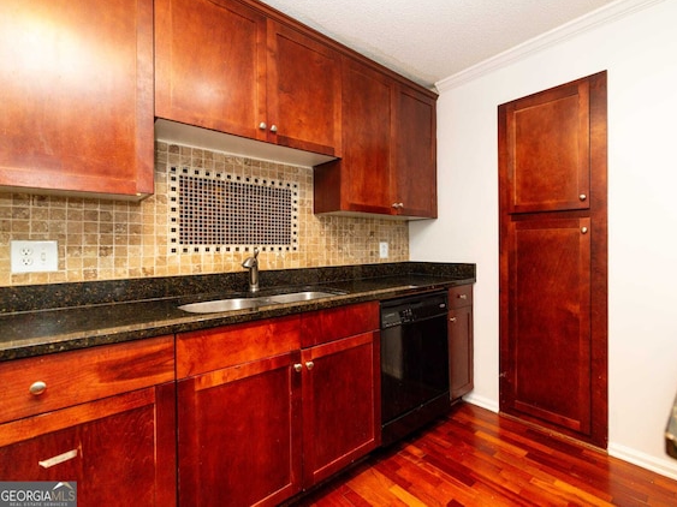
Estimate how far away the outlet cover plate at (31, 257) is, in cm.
133.2
